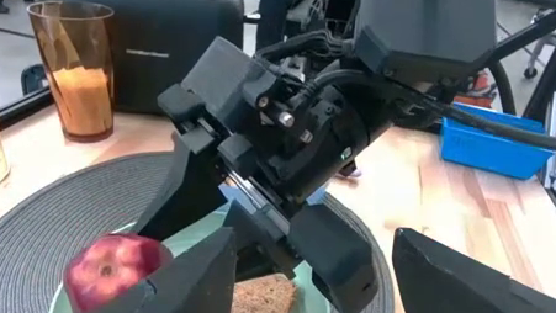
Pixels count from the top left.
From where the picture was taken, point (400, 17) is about 17.0 cm away.
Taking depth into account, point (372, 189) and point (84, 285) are 37.8 cm apart.
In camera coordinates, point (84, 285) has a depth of 19.8 cm.
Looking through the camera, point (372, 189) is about 50.6 cm away.
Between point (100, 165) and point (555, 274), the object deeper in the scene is point (100, 165).
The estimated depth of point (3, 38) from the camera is 341.4 cm.
